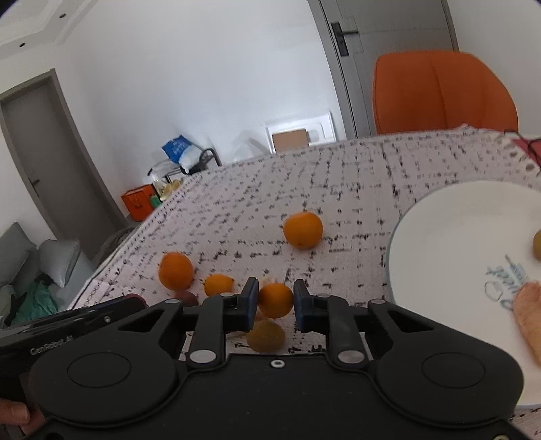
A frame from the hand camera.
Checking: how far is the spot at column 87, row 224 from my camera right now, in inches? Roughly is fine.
80
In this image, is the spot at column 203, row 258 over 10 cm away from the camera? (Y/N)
Y.
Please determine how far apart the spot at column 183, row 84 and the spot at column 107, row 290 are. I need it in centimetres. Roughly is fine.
179
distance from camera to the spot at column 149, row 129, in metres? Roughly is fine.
1.88
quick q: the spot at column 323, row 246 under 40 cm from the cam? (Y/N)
Y.
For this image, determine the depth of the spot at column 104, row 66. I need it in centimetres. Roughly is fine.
153
